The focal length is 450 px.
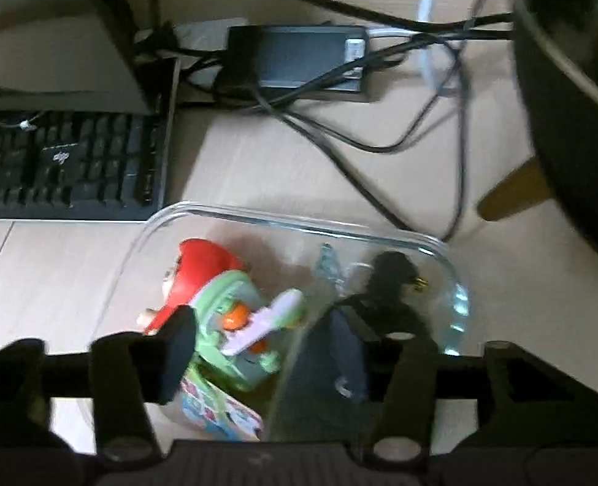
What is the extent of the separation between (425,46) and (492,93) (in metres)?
0.09

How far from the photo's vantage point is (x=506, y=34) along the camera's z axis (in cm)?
23.6

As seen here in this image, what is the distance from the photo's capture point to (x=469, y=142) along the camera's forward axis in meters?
0.29

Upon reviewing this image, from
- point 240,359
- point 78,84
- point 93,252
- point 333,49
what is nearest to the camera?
point 240,359

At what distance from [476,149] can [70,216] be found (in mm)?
323

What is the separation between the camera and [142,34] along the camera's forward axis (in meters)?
0.40

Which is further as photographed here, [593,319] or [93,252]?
[93,252]

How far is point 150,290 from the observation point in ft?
1.02

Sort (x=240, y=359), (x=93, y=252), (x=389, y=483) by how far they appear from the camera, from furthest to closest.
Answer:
(x=93, y=252), (x=240, y=359), (x=389, y=483)

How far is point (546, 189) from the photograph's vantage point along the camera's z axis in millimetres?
240

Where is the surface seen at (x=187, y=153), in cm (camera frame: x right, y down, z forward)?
(-9.1, -7.3, 36.2)

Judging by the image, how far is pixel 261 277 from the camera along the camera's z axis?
292mm

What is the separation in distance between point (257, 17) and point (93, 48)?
0.20 meters

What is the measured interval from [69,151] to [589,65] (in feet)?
1.24

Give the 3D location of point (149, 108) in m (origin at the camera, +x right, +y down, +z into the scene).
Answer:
(-0.091, -0.082, 0.261)

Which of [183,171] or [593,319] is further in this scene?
[183,171]

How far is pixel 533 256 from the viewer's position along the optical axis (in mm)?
249

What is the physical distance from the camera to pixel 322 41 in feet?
1.00

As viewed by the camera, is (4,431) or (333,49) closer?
(4,431)

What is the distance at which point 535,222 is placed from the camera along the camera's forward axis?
0.845 feet

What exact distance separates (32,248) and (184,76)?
0.685 feet

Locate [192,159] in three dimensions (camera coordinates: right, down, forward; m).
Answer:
(-0.086, -0.067, 0.357)

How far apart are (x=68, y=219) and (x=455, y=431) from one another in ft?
1.09
